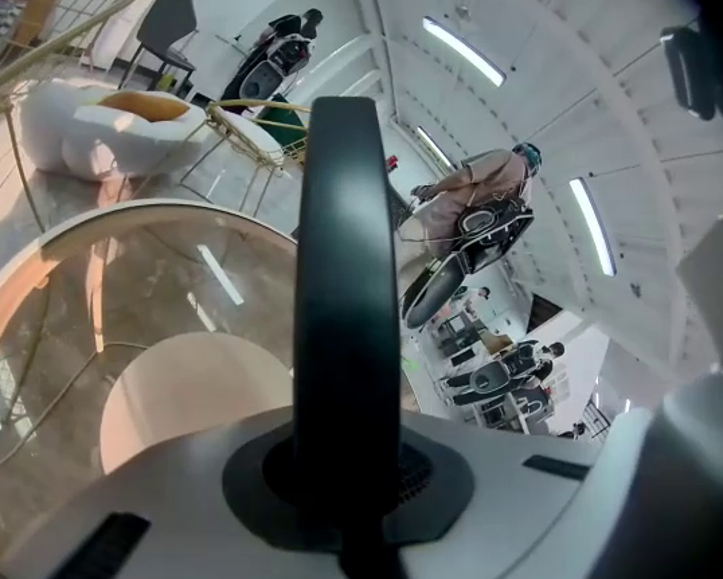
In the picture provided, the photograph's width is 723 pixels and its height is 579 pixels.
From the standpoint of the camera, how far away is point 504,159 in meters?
0.800

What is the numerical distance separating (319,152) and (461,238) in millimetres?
989

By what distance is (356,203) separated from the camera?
0.197ft

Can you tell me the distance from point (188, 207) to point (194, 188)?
37.51 inches

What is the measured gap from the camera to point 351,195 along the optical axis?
0.060 metres

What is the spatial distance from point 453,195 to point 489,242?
29.9cm

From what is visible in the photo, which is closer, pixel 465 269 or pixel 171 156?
pixel 171 156

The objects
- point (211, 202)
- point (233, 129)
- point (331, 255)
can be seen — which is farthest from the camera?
point (211, 202)

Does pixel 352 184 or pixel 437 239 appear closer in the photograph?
pixel 352 184

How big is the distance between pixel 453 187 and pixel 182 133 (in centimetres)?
116.1

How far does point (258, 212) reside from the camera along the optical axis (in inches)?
47.30

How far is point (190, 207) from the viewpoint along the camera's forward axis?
0.620ft

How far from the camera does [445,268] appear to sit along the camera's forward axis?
40.29 inches

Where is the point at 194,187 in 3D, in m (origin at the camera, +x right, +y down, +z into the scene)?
(-0.835, -0.537, 0.770)

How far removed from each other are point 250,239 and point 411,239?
0.848m

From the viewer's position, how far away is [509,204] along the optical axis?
0.814 meters

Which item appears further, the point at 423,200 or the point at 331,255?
the point at 423,200

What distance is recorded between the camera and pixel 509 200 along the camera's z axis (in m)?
0.818

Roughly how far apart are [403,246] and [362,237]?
39.83 inches

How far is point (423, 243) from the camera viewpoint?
39.45 inches

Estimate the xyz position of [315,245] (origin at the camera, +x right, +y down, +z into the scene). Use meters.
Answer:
(-0.013, -0.013, 0.057)

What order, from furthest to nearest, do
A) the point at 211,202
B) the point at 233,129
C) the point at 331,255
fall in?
the point at 211,202
the point at 233,129
the point at 331,255

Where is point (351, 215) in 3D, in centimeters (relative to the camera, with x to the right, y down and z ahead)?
(-0.3, -2.2, 5.9)
